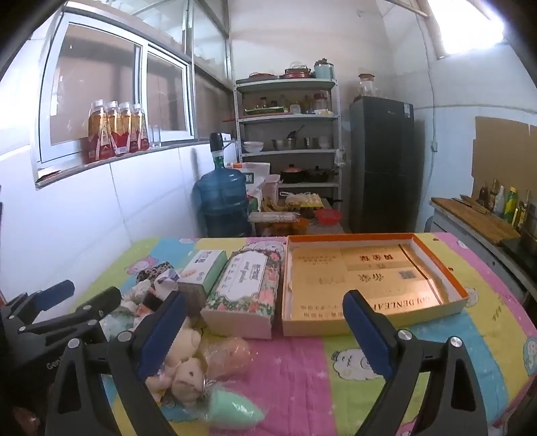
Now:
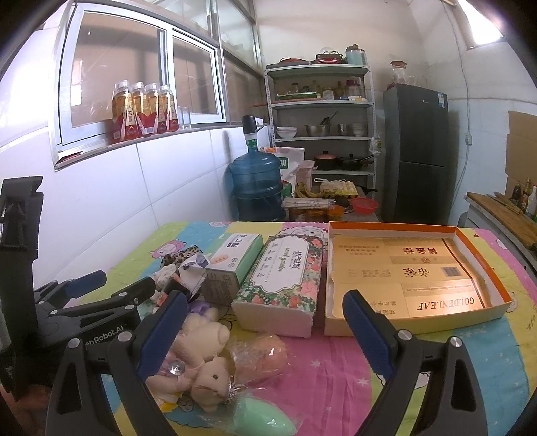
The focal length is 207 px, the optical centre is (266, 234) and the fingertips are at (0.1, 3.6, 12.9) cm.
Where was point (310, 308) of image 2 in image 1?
[267, 312]
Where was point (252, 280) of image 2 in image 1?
[218, 291]
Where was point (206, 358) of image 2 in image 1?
[182, 359]
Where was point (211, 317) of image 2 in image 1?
[186, 325]
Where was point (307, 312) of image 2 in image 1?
[264, 315]
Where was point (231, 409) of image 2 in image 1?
[207, 401]
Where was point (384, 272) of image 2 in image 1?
[339, 279]
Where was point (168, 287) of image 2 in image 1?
[146, 299]
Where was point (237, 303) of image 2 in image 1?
[205, 310]
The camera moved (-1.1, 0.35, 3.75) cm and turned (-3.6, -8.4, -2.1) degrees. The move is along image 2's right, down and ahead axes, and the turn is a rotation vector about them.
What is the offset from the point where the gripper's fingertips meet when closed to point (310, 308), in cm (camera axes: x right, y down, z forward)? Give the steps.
Match in image 1: (267, 312)
Lens distortion: too large to triangulate
Depth by eye ≈ 18.9 cm
Right of the camera ≈ 4.4 cm
Down from the camera ≈ 7.2 cm
Offset = (right, down, depth) − fingertips = (4.4, 7.2, 18.9) − (0.1, 3.6, 12.9) = (4.3, 3.6, 6.0) cm
Would closing now pinch that exact spot? no
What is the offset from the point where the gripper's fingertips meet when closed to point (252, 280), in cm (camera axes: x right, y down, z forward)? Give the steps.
Match in image 1: (218, 291)
Lens distortion: small
With the camera's turn undone = (218, 291) rotated by (3.6, 8.4, 2.1) degrees = (248, 275)
Parallax in y = 275 − 280 = -5 px, too small to triangulate
Depth by eye ≈ 22.4 cm
Right of the camera = (x − centre x) × depth / focal length = (252 − 266) × 22.4 / 207 = -1.5 cm
Down from the camera = (y − centre y) × depth / focal length = (280 − 234) × 22.4 / 207 = 5.0 cm
Offset = (right, down, depth) − fingertips = (-1.5, 5.0, 22.4) − (0.1, 3.6, 12.9) = (-1.6, 1.4, 9.5) cm
Would closing now pinch that exact spot? no
